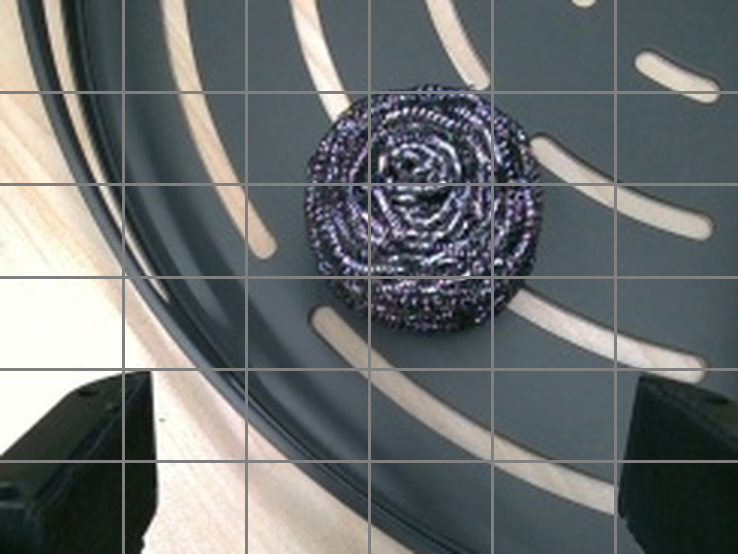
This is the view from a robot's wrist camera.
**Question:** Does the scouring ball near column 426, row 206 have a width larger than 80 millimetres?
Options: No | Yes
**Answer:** No

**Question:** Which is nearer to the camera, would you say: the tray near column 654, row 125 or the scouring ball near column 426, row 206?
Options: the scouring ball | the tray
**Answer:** the scouring ball

